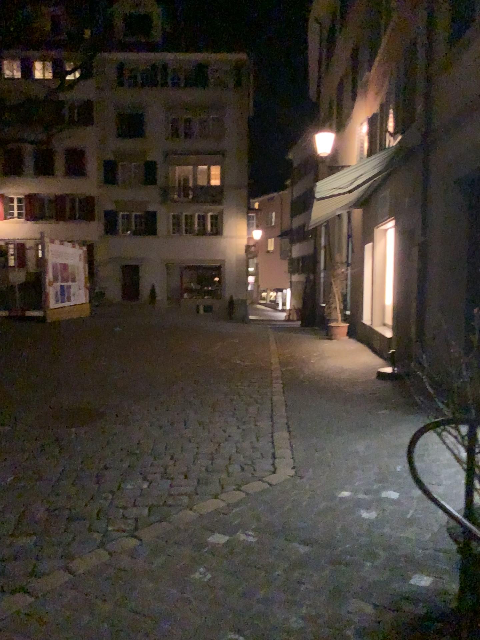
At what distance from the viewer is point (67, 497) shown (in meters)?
3.44

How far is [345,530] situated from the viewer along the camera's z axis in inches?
115

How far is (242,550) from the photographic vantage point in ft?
9.02

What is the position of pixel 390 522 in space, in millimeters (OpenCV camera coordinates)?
(849, 1178, 2971)

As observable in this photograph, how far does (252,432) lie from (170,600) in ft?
7.91

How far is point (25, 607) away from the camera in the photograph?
7.66 ft

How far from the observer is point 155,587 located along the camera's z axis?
2.44 m

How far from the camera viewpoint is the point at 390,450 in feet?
13.6

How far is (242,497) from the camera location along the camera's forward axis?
3389mm

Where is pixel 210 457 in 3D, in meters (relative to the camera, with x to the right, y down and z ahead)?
(-0.23, 1.13, 4.11)

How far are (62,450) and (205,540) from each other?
1.89 m

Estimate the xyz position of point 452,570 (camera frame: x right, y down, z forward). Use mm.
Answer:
(1000, 1204, 2475)

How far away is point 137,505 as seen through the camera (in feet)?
10.8

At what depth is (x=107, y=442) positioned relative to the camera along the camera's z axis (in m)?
4.43
